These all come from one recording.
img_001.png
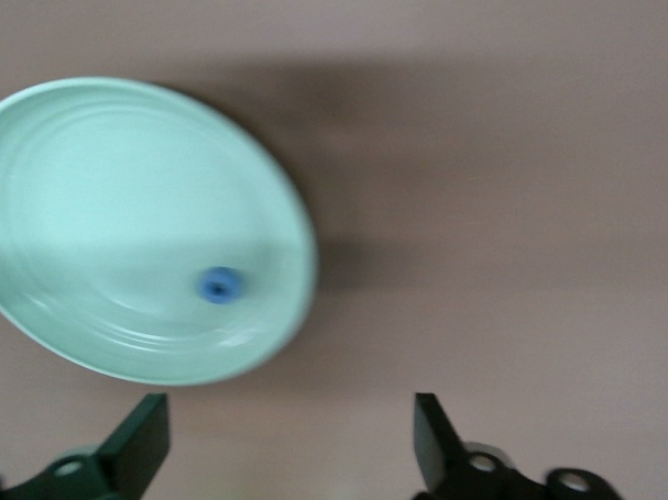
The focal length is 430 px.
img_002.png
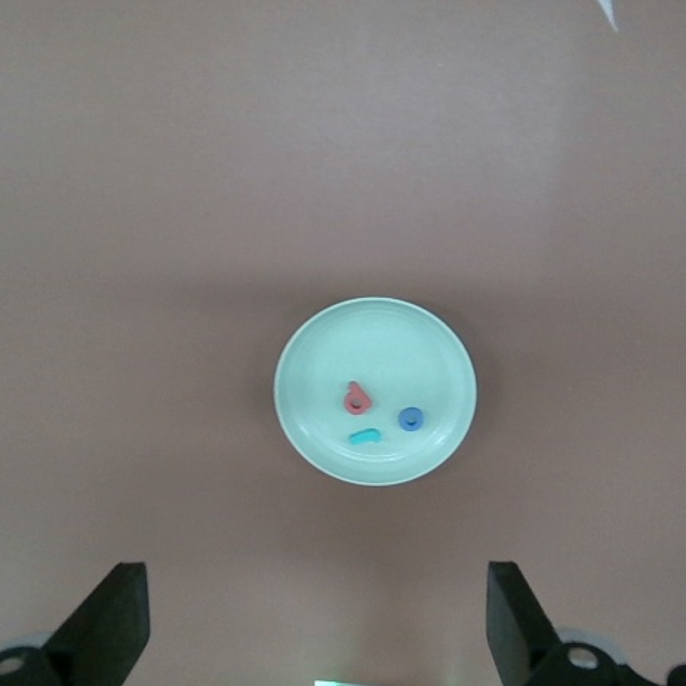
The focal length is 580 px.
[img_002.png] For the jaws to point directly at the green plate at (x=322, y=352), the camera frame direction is up.
